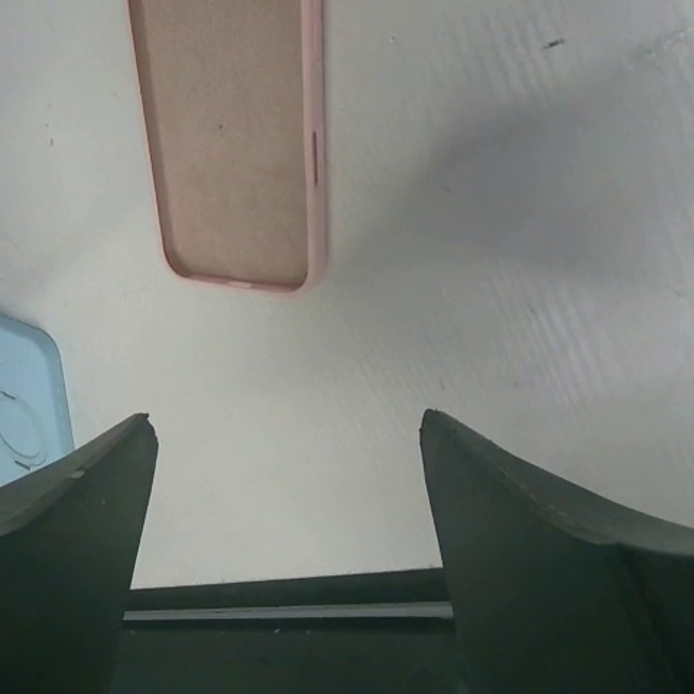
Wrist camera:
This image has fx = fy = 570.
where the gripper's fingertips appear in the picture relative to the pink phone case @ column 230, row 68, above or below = below
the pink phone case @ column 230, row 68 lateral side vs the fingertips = left
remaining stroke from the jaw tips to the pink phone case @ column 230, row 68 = 13 cm
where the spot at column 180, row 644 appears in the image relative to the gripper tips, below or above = below
